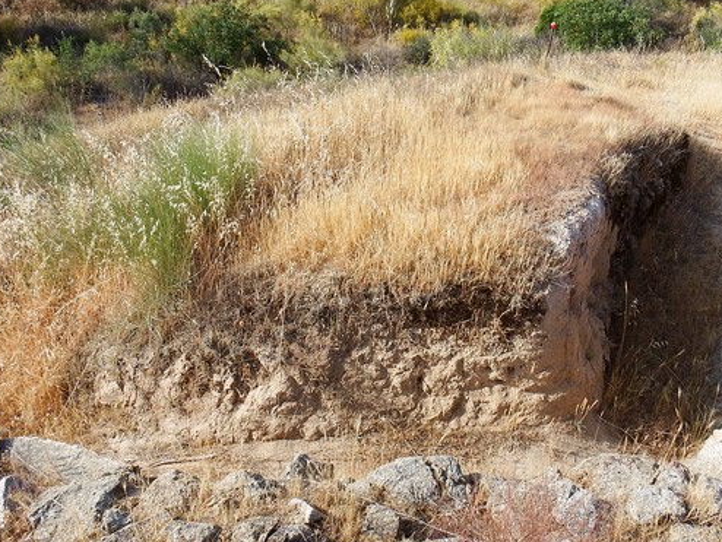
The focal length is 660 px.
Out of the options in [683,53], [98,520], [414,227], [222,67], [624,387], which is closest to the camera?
[98,520]

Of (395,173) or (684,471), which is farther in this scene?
(395,173)

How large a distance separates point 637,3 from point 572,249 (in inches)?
660

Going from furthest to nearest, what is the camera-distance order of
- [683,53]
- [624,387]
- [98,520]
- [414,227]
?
[683,53] > [624,387] > [414,227] > [98,520]

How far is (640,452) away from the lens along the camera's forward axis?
13.6ft

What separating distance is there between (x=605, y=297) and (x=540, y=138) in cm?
137

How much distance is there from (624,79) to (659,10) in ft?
42.9

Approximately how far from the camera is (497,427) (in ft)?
13.3

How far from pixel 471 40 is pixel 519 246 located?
10.3 metres

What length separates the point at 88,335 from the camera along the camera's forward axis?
4097mm

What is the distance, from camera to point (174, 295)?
159 inches

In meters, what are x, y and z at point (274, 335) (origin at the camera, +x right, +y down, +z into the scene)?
(-0.50, 0.38, 3.89)

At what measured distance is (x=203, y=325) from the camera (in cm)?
394

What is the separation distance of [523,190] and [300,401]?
2.02m

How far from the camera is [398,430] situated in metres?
4.00

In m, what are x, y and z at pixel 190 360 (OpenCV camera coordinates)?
(-0.98, 0.52, 3.91)

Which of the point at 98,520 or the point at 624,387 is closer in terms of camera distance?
the point at 98,520

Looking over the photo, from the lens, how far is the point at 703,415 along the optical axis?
14.6ft

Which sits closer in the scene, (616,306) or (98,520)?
(98,520)

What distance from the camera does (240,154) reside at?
4.83 metres

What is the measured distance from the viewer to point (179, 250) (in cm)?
416

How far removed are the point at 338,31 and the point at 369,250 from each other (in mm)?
17197

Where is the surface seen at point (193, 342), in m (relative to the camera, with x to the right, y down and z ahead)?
(-0.97, 0.42, 3.92)
